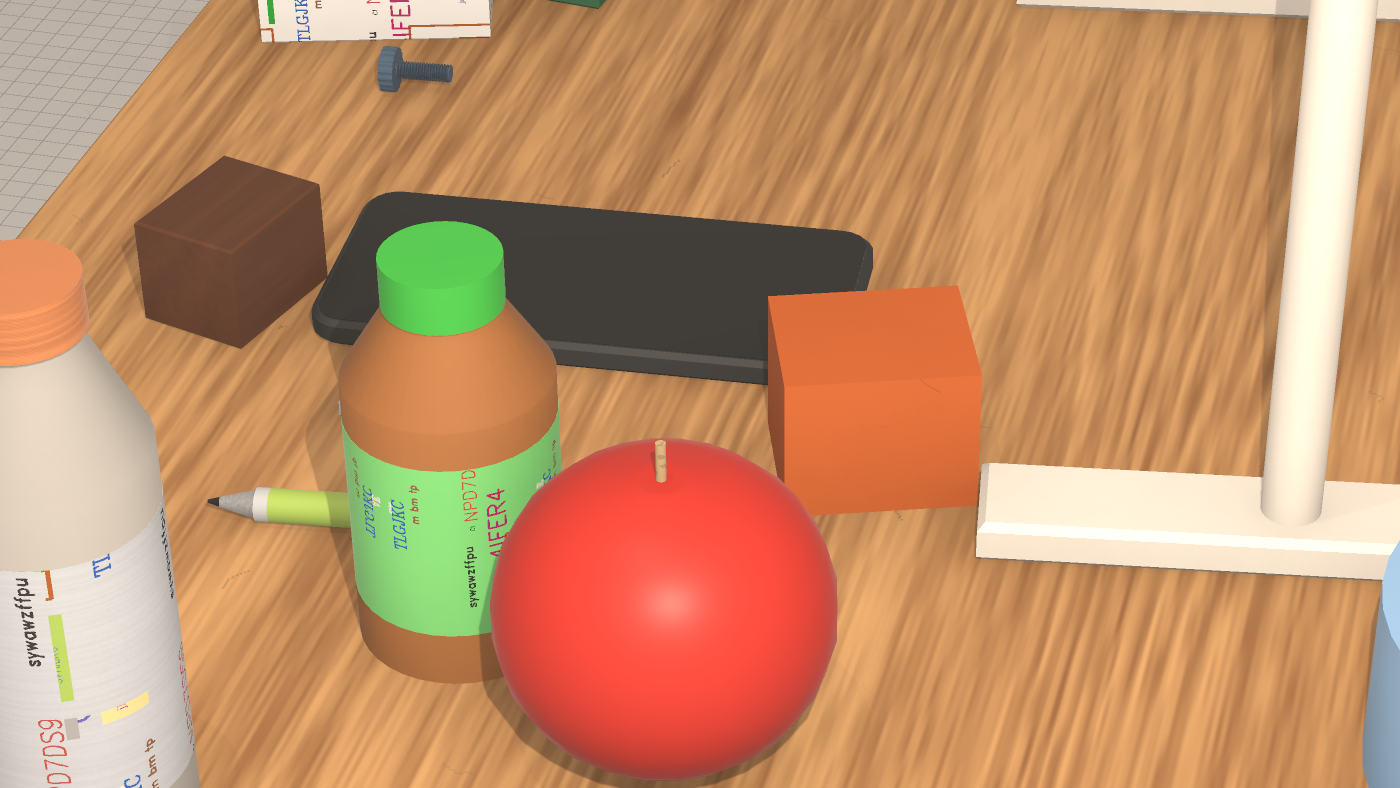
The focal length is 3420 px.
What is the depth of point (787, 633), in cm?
77.9
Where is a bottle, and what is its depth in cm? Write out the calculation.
Location: (441, 447)
Opposite edges: (438, 221), (465, 682)
Size in the image = sqrt((465 - 438)^2 + (682 - 221)^2) = 462 px
Physical size: about 11.6 cm
Depth = focal length * physical size / size in the image = 3420 * 11.6 / 462 = 85.9 cm
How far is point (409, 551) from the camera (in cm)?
82.5
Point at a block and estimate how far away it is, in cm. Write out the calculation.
Location: (231, 251)
Opposite edges: (148, 318), (313, 182)
Size in the image = sqrt((313 - 148)^2 + (318 - 182)^2) = 214 px
Physical size: about 6.1 cm
Depth = focal length * physical size / size in the image = 3420 * 6.1 / 214 = 97.5 cm
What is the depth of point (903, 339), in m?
0.90
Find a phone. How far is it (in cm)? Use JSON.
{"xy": [616, 280], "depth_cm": 98.2}
